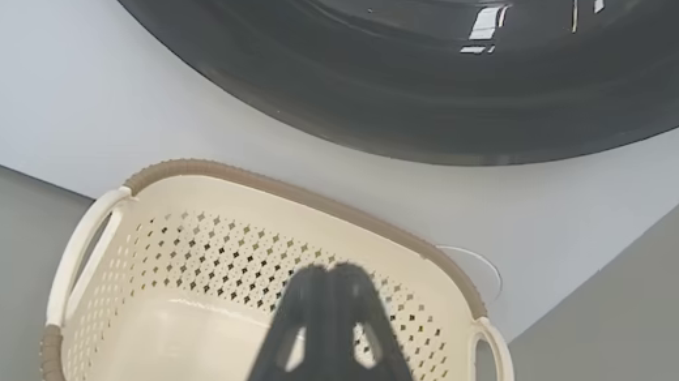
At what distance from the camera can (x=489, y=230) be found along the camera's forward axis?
0.493 m

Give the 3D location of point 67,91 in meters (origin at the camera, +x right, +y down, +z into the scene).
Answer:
(-0.190, -0.069, 0.445)

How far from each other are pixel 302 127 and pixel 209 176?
9.3cm

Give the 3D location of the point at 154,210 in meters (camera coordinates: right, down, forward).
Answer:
(-0.129, 0.015, 0.448)

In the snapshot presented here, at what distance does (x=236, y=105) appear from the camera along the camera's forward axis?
1.428ft

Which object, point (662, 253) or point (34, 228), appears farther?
point (662, 253)

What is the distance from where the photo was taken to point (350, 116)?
375mm

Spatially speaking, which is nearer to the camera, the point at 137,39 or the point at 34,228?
the point at 137,39

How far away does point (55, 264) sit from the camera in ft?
1.630

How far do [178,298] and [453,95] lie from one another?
291mm

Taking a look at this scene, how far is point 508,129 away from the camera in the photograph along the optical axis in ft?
1.180

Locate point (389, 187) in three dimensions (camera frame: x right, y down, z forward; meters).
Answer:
(0.039, -0.001, 0.473)

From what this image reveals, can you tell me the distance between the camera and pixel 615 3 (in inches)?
12.72

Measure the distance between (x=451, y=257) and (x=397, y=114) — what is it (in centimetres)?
19.3

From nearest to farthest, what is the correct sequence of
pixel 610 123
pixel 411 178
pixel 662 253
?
pixel 610 123, pixel 411 178, pixel 662 253

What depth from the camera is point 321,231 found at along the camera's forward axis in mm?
489

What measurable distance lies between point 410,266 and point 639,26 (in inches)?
9.74

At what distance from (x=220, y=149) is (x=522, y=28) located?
0.232 metres

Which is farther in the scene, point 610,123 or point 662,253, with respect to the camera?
point 662,253

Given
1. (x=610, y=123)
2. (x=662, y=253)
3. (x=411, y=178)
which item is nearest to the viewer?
(x=610, y=123)

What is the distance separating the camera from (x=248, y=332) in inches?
21.06

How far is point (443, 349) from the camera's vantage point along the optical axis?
48.8cm

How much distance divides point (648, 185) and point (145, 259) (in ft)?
1.212
